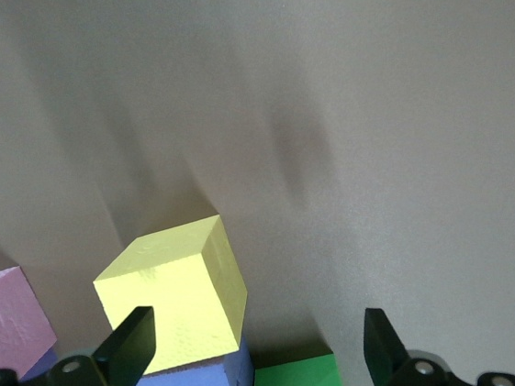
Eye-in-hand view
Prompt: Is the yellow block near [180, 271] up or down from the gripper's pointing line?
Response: up

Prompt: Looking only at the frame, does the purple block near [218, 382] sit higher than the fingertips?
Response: no

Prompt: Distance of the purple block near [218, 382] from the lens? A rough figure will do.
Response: 19 centimetres

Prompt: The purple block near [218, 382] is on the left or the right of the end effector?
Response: left

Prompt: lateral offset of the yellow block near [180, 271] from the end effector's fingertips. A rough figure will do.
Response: left: 4 centimetres

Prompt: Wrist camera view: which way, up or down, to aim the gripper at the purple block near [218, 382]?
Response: down

